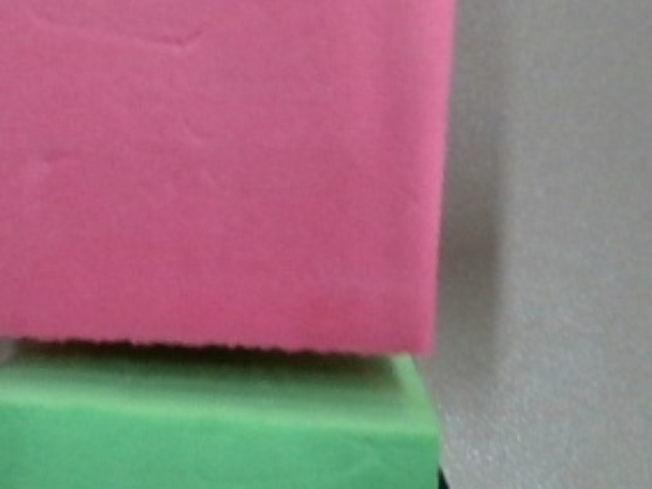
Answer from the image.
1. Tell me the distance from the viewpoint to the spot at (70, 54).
10.5 centimeters
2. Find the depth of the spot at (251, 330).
11.2 centimeters
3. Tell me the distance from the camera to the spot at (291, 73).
10.6 centimeters
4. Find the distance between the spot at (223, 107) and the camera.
10.7 centimeters
